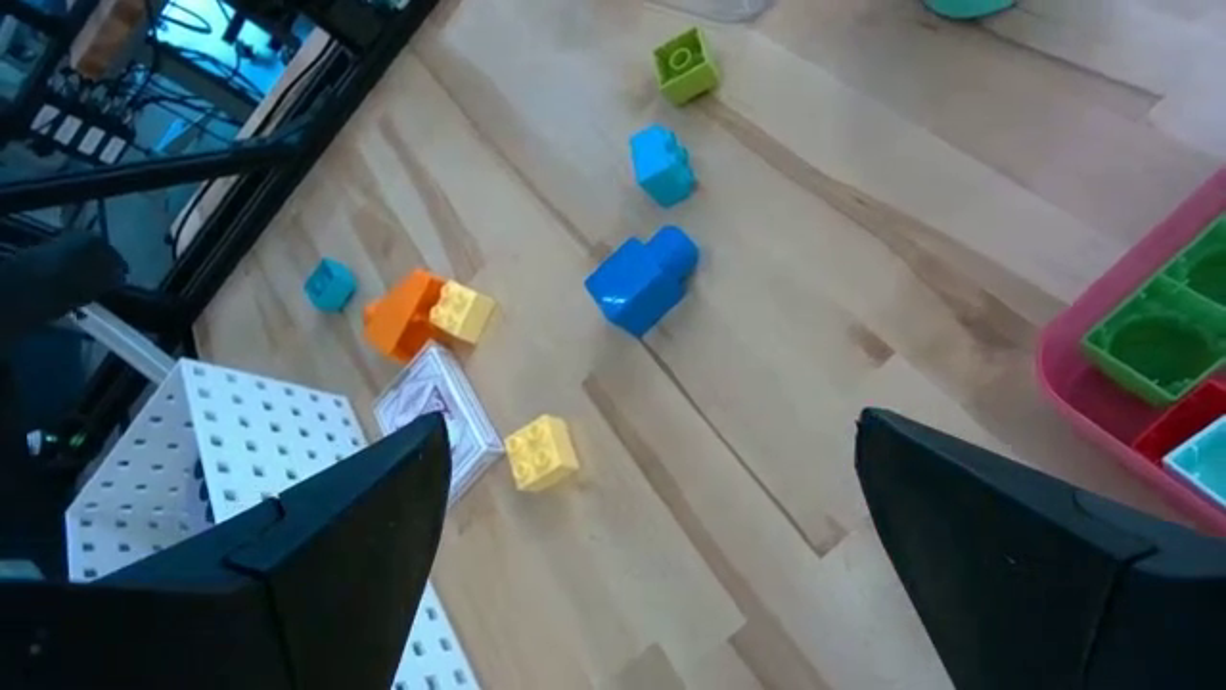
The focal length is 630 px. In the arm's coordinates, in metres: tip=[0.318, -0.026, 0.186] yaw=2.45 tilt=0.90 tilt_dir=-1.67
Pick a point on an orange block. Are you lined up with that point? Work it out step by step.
Orange block: pixel (397, 334)
Going straight down, the gripper lands at: (901, 519)
Offset right in the picture ~ -0.288 m
Offset up in the picture ~ 0.127 m
Picture right, in the arm's axes = (cos(yaw), sin(yaw)) = (cos(2.45), sin(2.45)) = (-0.770, 0.638)
Picture up, in the arm's axes = (-sin(yaw), cos(yaw)) = (-0.638, -0.770)
Move = offset right * picture right + offset up * picture up = -0.288 * (-0.770, 0.638) + 0.127 * (-0.638, -0.770) = (0.141, -0.282) m
New position = tip + move = (0.318, -0.026) + (0.141, -0.282) = (0.459, -0.308) m
Length of the move = sqrt(0.141**2 + (-0.282)**2) = 0.315 m
Lined up (within 0.02 m)? 0.315 >= 0.02, so no
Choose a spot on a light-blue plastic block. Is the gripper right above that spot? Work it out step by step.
Light-blue plastic block: pixel (1194, 460)
Going straight down, the gripper lands at: (901, 519)
Offset right in the picture ~ 0.089 m
Offset up in the picture ~ 0.009 m
Picture right, in the arm's axes = (cos(yaw), sin(yaw)) = (cos(2.45), sin(2.45)) = (-0.770, 0.638)
Picture up, in the arm's axes = (-sin(yaw), cos(yaw)) = (-0.638, -0.770)
Move = offset right * picture right + offset up * picture up = 0.089 * (-0.770, 0.638) + 0.009 * (-0.638, -0.770) = (-0.074, 0.050) m
New position = tip + move = (0.318, -0.026) + (-0.074, 0.050) = (0.244, 0.024) m
Length of the move = sqrt((-0.074)**2 + 0.050**2) = 0.089 m
Lined up (within 0.02 m)? 0.089 >= 0.02, so no
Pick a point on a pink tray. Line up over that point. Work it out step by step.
Pink tray: pixel (1108, 414)
Going straight down, the gripper lands at: (901, 519)
Offset right in the picture ~ 0.078 m
Offset up in the picture ~ 0.035 m
Picture right, in the arm's axes = (cos(yaw), sin(yaw)) = (cos(2.45), sin(2.45)) = (-0.770, 0.638)
Picture up, in the arm's axes = (-sin(yaw), cos(yaw)) = (-0.638, -0.770)
Move = offset right * picture right + offset up * picture up = 0.078 * (-0.770, 0.638) + 0.035 * (-0.638, -0.770) = (-0.082, 0.023) m
New position = tip + move = (0.318, -0.026) + (-0.082, 0.023) = (0.236, -0.003) m
Length of the move = sqrt((-0.082)**2 + 0.023**2) = 0.085 m
Lined up to begin with (within 0.02 m)? 0.085 >= 0.02, so no
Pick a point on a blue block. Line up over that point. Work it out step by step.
Blue block: pixel (665, 181)
Going straight down, the gripper lands at: (901, 519)
Offset right in the picture ~ -0.089 m
Offset up in the picture ~ 0.182 m
Picture right, in the arm's axes = (cos(yaw), sin(yaw)) = (cos(2.45), sin(2.45)) = (-0.770, 0.638)
Picture up, in the arm's axes = (-sin(yaw), cos(yaw)) = (-0.638, -0.770)
Move = offset right * picture right + offset up * picture up = -0.089 * (-0.770, 0.638) + 0.182 * (-0.638, -0.770) = (-0.048, -0.197) m
New position = tip + move = (0.318, -0.026) + (-0.048, -0.197) = (0.270, -0.223) m
Length of the move = sqrt((-0.048)**2 + (-0.197)**2) = 0.203 m
Lined up to begin with (within 0.02 m)? 0.203 >= 0.02, so no
